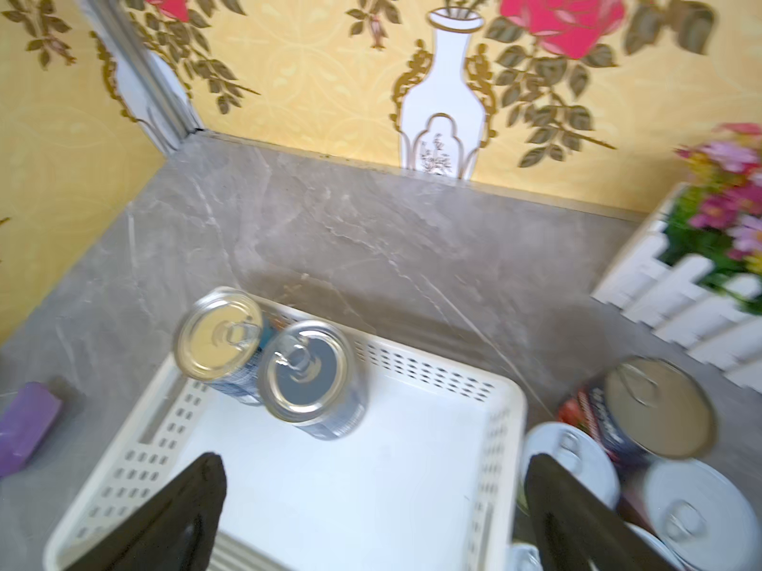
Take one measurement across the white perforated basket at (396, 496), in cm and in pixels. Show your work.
Real span ≈ 36.3 cm
Edges: (108, 448), (520, 448)
Span in the image = 520 − 108 = 412 px
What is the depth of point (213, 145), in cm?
62.2
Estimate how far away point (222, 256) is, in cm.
49.0
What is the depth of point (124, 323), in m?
0.448
